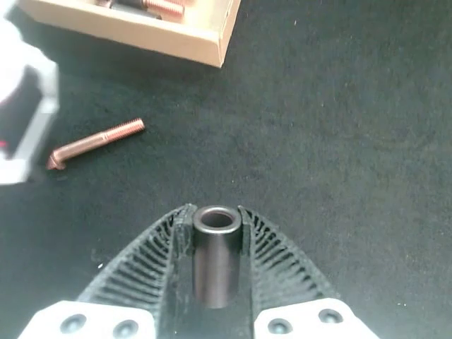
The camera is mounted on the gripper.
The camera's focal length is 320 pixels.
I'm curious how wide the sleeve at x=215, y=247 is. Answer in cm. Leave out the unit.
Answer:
1.8
